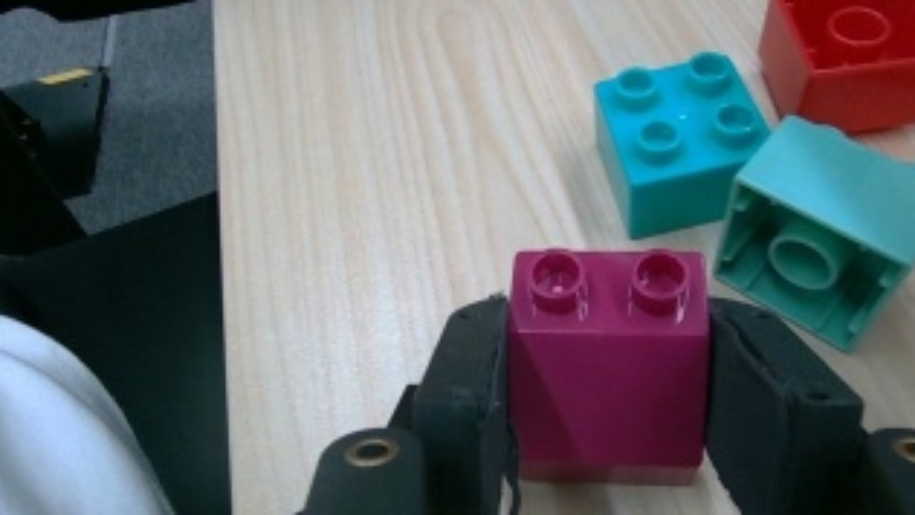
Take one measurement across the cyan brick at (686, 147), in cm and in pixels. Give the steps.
Physical span ≈ 3.5 cm
Opposite edges: (666, 67), (705, 222)
Span in the image = √((705 − 666)² + (222 − 67)²) = 160 px
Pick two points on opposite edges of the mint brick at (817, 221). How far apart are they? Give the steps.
Physical span ≈ 3.1 cm
Opposite edges: (737, 174), (907, 274)
Span in the image = √((907 − 737)² + (274 − 174)²) = 197 px
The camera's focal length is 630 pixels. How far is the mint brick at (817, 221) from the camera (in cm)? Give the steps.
Distance from the camera = focal length × physical span ÷ span in the image = 630 × 3.1 ÷ 197 = 9.9 cm
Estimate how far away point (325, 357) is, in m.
0.132
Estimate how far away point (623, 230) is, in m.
0.142
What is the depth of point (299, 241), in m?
0.148
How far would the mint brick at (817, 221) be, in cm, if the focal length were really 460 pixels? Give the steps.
Distance from the camera = focal length × physical span ÷ span in the image = 460 × 3.1 ÷ 197 = 7.2 cm
